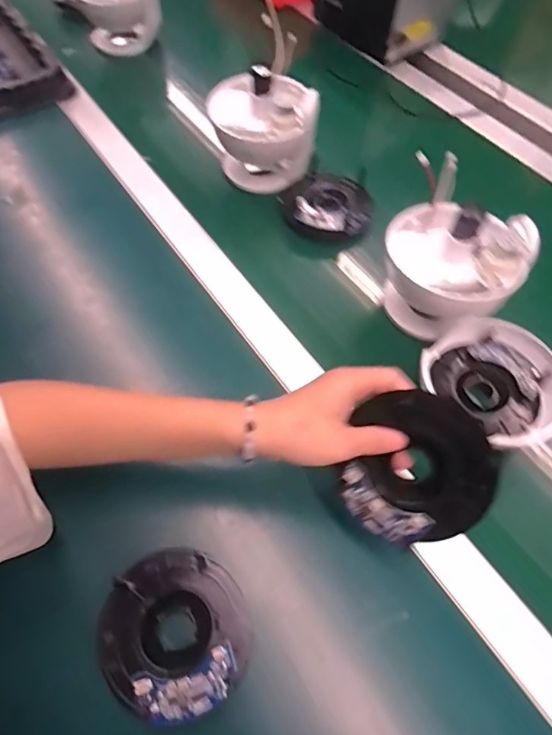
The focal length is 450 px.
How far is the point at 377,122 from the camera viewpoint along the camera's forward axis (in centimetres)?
76.3

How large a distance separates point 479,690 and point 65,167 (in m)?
0.709

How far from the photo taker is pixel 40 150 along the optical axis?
0.619 meters

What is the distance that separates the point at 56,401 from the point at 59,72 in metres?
0.582

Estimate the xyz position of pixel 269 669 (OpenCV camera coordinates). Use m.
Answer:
(-0.005, 0.219, 0.310)

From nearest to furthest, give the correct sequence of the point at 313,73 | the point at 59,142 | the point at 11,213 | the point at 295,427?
the point at 295,427 → the point at 11,213 → the point at 59,142 → the point at 313,73

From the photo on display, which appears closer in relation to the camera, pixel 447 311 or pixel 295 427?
pixel 295 427

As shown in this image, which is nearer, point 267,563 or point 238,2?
point 267,563

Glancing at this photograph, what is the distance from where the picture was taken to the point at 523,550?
3.031 ft

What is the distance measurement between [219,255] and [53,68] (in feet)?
1.124

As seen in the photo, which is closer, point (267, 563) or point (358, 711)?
point (358, 711)

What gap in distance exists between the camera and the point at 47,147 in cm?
61.4

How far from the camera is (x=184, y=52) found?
1.035 meters

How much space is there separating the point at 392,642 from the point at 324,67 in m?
0.872

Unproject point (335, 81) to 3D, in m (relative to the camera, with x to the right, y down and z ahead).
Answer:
(0.097, -0.484, 0.811)

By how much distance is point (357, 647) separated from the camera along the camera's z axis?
31.3 centimetres

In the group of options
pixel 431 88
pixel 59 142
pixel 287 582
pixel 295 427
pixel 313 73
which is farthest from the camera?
pixel 313 73

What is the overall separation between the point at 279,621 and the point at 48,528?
183 millimetres

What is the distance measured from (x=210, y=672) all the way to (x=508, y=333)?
0.362 m

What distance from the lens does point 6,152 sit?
591 millimetres

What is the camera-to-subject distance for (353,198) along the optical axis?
0.536 metres

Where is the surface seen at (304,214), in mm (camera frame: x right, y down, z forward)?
(30, -166, 513)

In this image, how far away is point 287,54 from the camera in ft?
1.810
